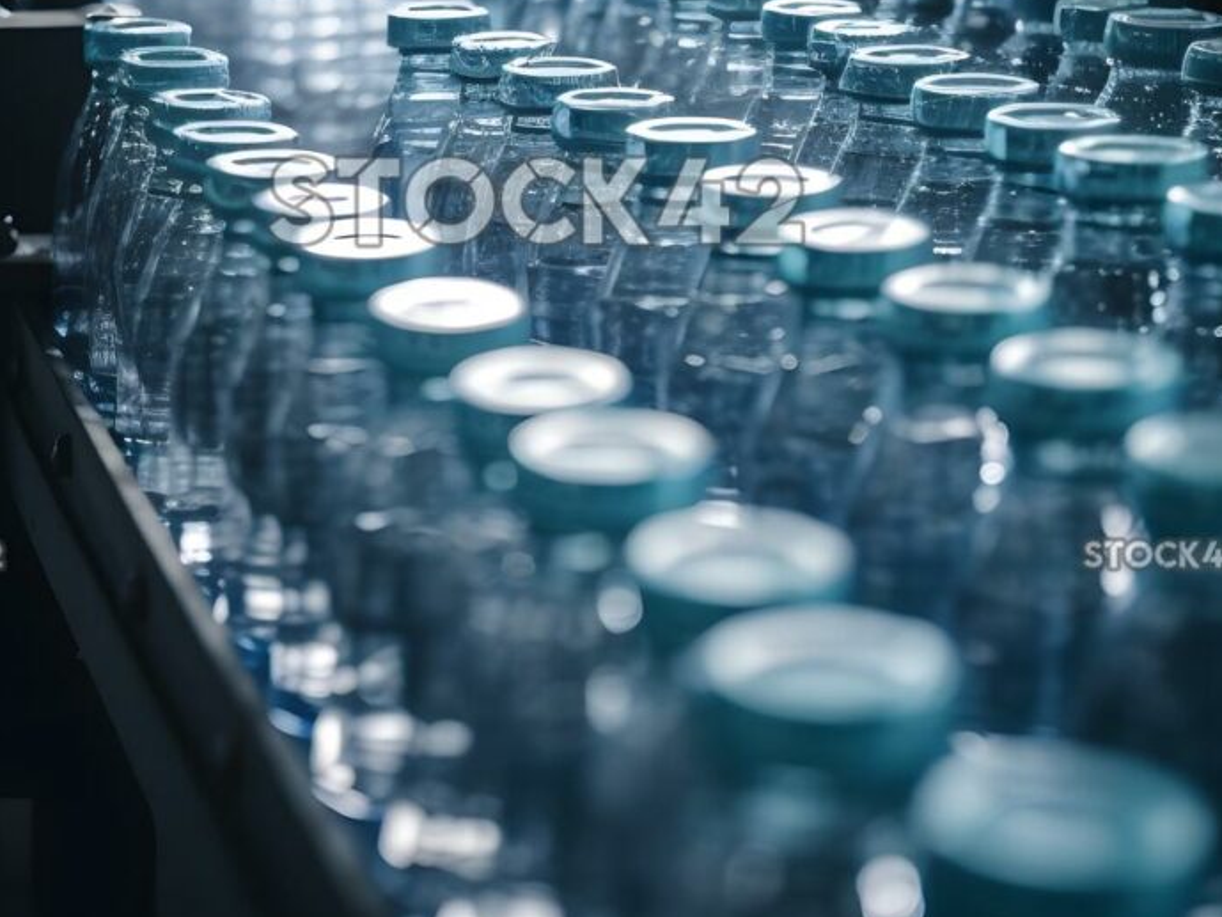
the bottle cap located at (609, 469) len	30 millimetres
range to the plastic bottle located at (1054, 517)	615 millimetres
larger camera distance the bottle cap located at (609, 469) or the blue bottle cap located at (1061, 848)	the bottle cap
